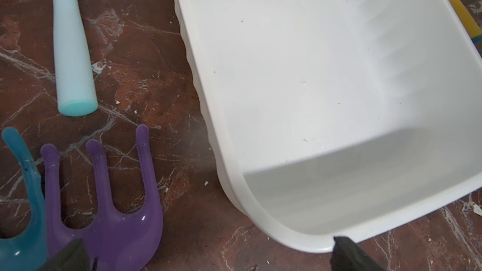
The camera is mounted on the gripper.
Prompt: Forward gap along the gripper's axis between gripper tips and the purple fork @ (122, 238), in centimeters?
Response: 4.9 centimeters

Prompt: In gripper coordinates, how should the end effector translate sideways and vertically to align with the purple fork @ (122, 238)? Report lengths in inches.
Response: 2.3 inches left / 2.3 inches down

